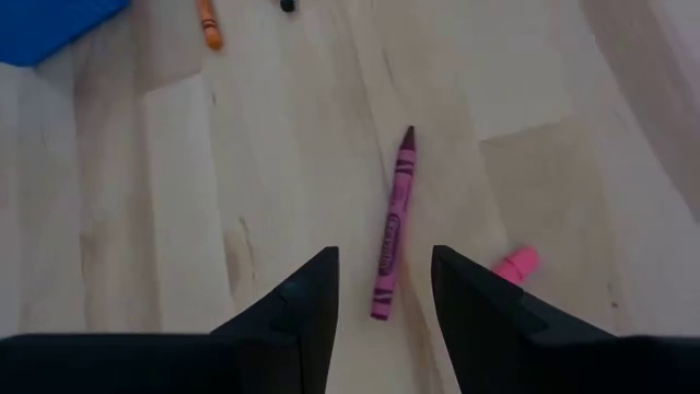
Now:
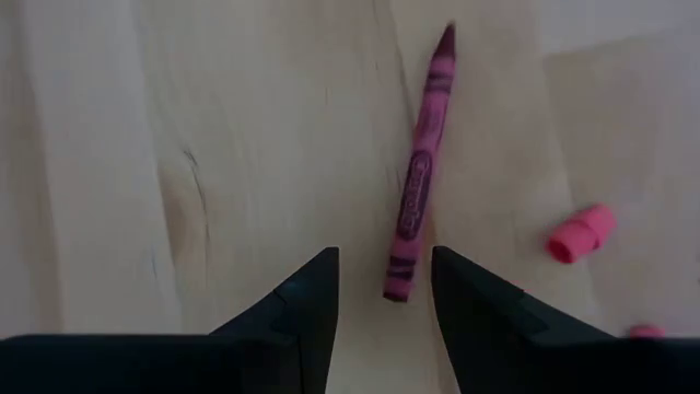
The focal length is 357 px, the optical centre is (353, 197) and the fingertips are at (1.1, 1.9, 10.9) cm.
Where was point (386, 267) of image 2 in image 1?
[372, 296]
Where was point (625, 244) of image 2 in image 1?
[549, 276]
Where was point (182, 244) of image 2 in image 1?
[237, 284]
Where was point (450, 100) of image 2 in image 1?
[413, 178]
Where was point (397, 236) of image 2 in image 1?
[378, 274]
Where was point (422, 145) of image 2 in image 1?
[393, 210]
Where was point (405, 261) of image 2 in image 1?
[385, 290]
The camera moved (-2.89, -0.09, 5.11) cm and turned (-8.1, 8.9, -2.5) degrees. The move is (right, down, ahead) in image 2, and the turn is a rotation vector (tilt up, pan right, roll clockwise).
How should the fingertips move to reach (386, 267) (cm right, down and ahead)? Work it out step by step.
Match in image 1: (372, 296)
Lens distortion: small
Without the rotation = (372, 296) rotated by (8.1, -8.9, 2.5) degrees = (313, 243)
Shift in x = 313 - 386 = -73 px
Pixels from centre = 313 - 353 = -40 px
Depth = (focal length × move right - pixels from centre × move ahead) / shift = (357 × (-2.89) - (-40) × 5.11) / (-73) = (-1031.73 - (-204.4)) / (-73) = -827.33 / (-73) = 11.3 cm
Right of the camera = (x - centre x) × depth / focal length = (386 - 353) × 11.3 / 357 = 1.0 cm
Down from the camera = (y - centre y) × depth / focal length = (267 - 197) × 11.3 / 357 = 2.2 cm
Offset = (right, down, depth) - fingertips = (1.0, 2.2, 11.3) - (1.1, 1.9, 10.9) = (-0.1, 0.3, 0.4) cm
Would the fingertips close on that exact spot? yes
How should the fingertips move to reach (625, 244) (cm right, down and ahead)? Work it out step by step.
Match in image 1: (549, 276)
Lens distortion: small
Without the rotation = (549, 276) rotated by (8.1, -8.9, 2.5) degrees = (477, 227)
Shift in x = 477 - 625 = -148 px
Pixels from centre = 477 - 353 = 124 px
Depth = (focal length × move right - pixels from centre × move ahead) / shift = (357 × (-2.89) - 124 × 5.11) / (-148) = (-1031.73 - 633.64) / (-148) = -1665.37 / (-148) = 11.3 cm
Right of the camera = (x - centre x) × depth / focal length = (625 - 353) × 11.3 / 357 = 8.6 cm
Down from the camera = (y - centre y) × depth / focal length = (244 - 197) × 11.3 / 357 = 1.5 cm
Offset = (right, down, depth) - fingertips = (8.6, 1.5, 11.3) - (1.1, 1.9, 10.9) = (7.5, -0.4, 0.4) cm
Would the fingertips close on that exact spot? no
